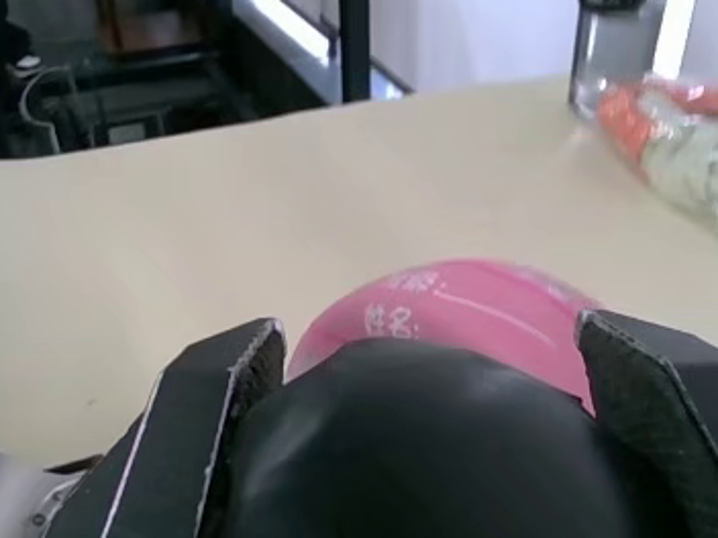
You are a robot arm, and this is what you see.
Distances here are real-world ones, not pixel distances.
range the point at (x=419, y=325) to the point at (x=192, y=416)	253 millimetres
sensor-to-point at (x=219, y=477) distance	65 millimetres
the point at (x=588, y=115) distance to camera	836 millimetres
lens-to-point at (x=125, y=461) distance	65 millimetres
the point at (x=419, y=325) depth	319 millimetres
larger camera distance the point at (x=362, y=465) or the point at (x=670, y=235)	the point at (x=670, y=235)
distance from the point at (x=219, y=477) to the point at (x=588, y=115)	830 millimetres
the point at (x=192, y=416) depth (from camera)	70 millimetres
